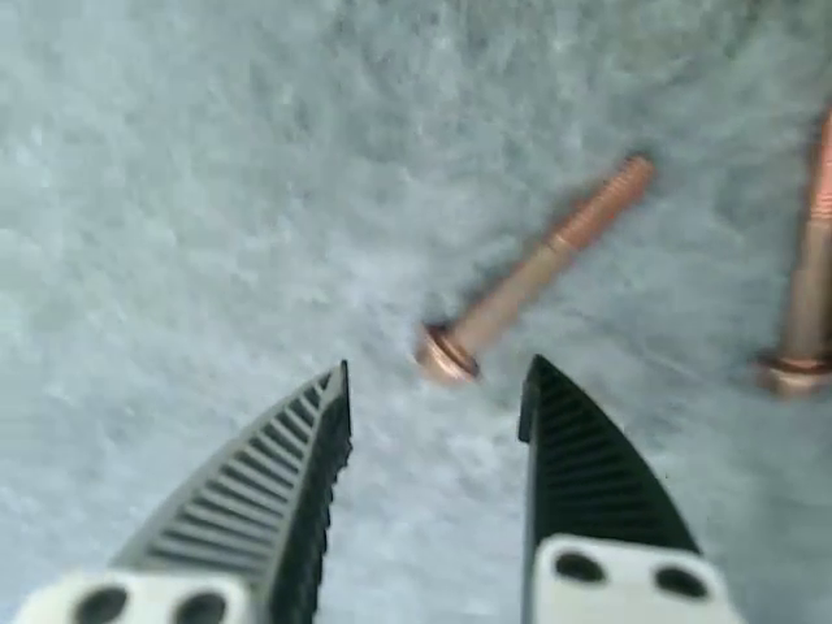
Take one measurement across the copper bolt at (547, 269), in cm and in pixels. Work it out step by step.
Real size ≈ 7.2 cm
Endpoints: (424, 370), (647, 189)
Size in pixels = √((647 − 424)² + (370 − 189)²) = 287 px
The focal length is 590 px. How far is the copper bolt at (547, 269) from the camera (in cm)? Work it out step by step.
Depth = focal length × real size ÷ size in pixels = 590 × 7.2 ÷ 287 = 14.8 cm
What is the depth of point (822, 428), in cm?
17.1
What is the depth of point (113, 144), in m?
0.137
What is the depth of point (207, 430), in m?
0.169
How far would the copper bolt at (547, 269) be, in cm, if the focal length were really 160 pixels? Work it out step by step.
Depth = focal length × real size ÷ size in pixels = 160 × 7.2 ÷ 287 = 4.0 cm
